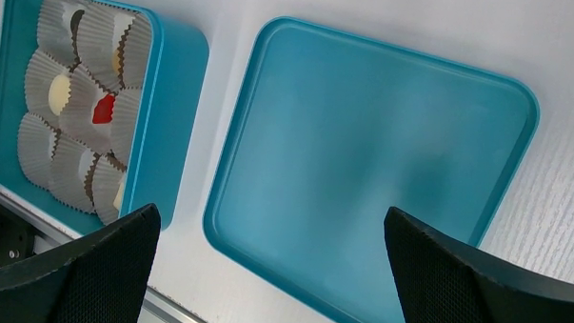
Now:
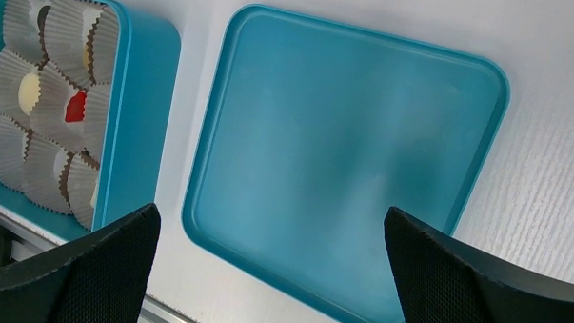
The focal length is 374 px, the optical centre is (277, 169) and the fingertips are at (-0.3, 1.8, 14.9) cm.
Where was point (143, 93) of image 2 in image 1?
[171, 99]
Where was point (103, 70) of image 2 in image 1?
[132, 74]
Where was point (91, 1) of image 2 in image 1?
[124, 8]
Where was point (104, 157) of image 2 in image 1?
[131, 159]
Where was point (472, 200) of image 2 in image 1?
[496, 220]
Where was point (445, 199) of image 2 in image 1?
[468, 216]
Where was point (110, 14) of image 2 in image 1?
[143, 21]
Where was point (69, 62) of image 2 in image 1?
[99, 65]
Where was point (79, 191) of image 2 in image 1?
[103, 191]
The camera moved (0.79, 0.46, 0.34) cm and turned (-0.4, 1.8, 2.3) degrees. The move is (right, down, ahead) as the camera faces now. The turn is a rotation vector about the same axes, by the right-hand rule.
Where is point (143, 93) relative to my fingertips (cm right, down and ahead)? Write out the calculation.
Same point in image 1: (171, 99)
Lens distortion: small
Without the rotation = (171, 99) rotated by (0.4, -1.8, -2.3) degrees = (155, 100)
Parallax in x = 155 - 143 = 12 px
Pixels from centre = 155 - 277 = -122 px
Depth = (focal length * move right - pixels from centre * move ahead) / parallax = (374 * 0.79 - (-122) * 0.34) / 12 = (295.46 - (-41.48)) / 12 = 336.94 / 12 = 28.1 cm
Right of the camera = (x - centre x) * depth / focal length = (143 - 277) * 28.1 / 374 = -10.1 cm
Down from the camera = (y - centre y) * depth / focal length = (93 - 169) * 28.1 / 374 = -5.7 cm
Offset = (right, down, depth) - fingertips = (-10.1, -5.7, 28.1) - (-0.3, 1.8, 14.9) = (-9.8, -7.5, 13.2) cm
Is that point where the fingertips would close? no
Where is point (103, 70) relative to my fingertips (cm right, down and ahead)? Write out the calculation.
Same point in image 1: (132, 74)
Lens distortion: small, but the parallax is too slight for a reliable depth
Estimated depth ≈ 29.4 cm
Right of the camera ≈ -13.8 cm
Down from the camera ≈ -7.9 cm
Offset = (right, down, depth) - fingertips = (-13.8, -7.9, 29.4) - (-0.3, 1.8, 14.9) = (-13.5, -9.7, 14.5) cm
Is that point where the fingertips would close? no
